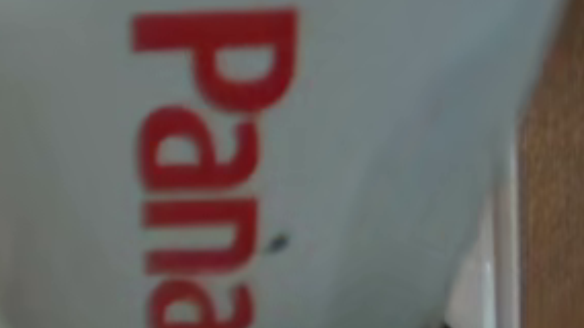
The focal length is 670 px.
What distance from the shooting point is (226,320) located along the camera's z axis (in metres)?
0.065

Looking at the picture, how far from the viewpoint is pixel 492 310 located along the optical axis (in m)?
0.245

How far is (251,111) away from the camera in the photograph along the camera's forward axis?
54 mm

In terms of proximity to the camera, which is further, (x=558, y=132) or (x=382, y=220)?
(x=558, y=132)

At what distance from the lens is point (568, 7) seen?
0.647 feet

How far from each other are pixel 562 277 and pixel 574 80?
70 millimetres

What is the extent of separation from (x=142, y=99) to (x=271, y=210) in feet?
0.050

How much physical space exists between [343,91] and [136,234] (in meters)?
0.022

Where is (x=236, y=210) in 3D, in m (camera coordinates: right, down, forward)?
(-0.005, 0.004, 0.059)

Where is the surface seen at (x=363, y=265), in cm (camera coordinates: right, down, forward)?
(0.6, 0.9, 6.5)

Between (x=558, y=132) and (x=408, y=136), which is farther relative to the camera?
(x=558, y=132)

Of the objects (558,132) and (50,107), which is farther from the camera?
(558,132)

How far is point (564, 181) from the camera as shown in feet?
0.737

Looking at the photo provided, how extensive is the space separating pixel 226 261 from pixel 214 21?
0.023m

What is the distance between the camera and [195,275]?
0.062m

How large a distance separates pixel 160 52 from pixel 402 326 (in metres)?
0.038

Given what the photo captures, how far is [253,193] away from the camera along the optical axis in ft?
0.190

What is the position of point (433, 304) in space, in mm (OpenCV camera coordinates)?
(13, 13, 70)

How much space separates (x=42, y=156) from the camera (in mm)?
54

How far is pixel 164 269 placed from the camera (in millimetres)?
61
